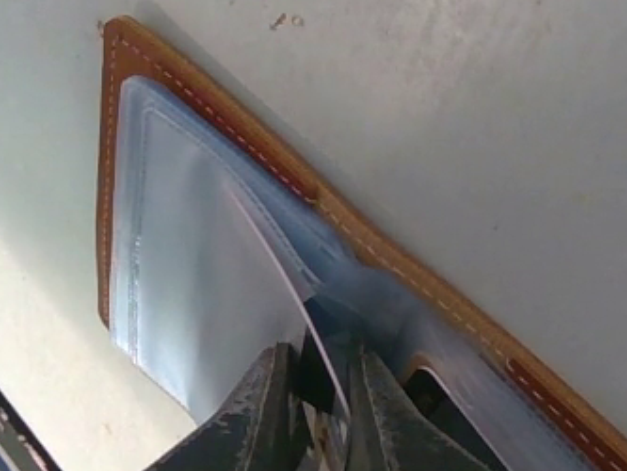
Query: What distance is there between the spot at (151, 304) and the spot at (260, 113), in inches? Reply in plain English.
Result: The direct distance between the spot at (151, 304) and the spot at (260, 113) works out to 2.7 in.
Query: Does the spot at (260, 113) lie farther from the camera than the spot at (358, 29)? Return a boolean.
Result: true
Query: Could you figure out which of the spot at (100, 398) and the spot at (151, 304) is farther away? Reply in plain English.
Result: Between the spot at (151, 304) and the spot at (100, 398), the one that lies farther from the camera is the spot at (100, 398).
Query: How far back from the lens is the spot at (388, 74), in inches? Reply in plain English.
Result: The spot at (388, 74) sits 4.8 in from the camera.
